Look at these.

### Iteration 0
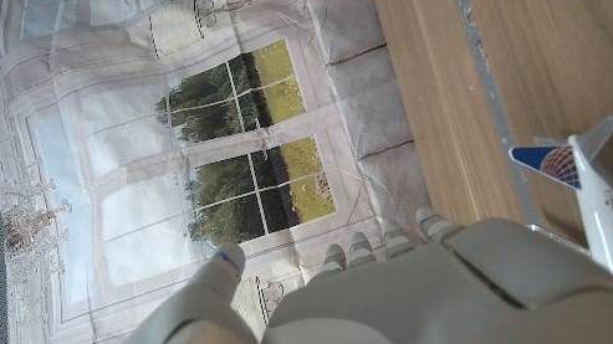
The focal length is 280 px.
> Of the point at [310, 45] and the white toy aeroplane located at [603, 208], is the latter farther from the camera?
No.

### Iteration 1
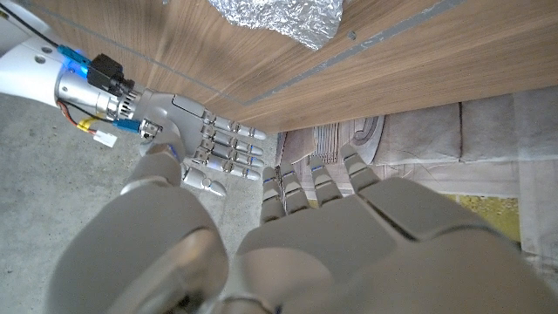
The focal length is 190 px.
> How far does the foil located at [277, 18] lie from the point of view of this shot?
29.5 cm.
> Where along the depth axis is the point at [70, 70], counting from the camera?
22.1 cm.
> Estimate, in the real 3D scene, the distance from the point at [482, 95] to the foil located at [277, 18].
42.3 cm.
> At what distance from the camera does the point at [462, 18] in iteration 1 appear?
24.9 cm.

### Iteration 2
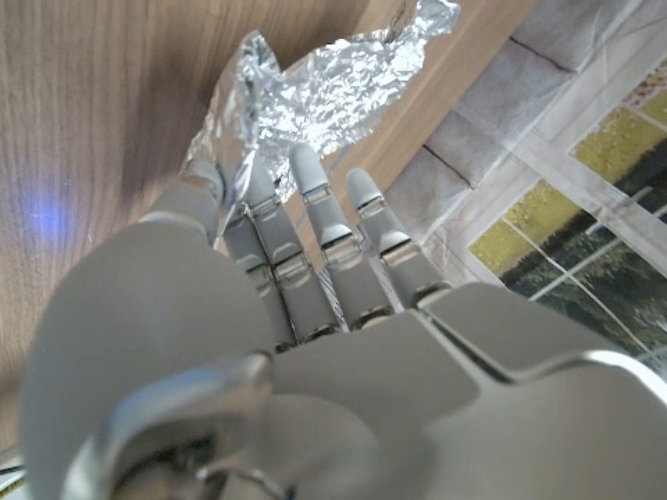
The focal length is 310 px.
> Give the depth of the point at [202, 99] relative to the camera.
21.6 cm.
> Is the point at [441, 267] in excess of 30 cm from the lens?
Yes.
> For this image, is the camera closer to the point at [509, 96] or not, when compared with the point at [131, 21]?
No.
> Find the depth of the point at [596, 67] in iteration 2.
48.9 cm.
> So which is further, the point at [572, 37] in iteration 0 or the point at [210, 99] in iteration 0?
The point at [210, 99] in iteration 0.

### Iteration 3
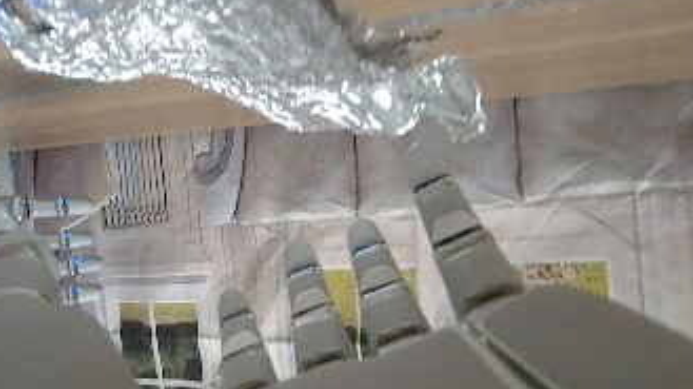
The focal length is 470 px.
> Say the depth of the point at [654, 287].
51.5 cm.
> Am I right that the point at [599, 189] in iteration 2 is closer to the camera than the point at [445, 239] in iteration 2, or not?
Yes.
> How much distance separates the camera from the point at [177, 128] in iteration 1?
29.4 cm.
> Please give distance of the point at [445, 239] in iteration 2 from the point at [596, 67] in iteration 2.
30.0 cm.
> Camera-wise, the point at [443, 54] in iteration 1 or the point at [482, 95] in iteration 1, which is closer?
The point at [443, 54] in iteration 1.
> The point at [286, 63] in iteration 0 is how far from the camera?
57.3 cm.
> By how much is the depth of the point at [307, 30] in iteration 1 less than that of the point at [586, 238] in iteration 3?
23.5 cm.
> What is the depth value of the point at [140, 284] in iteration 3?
72.7 cm.
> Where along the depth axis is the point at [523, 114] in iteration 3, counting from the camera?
57.7 cm.
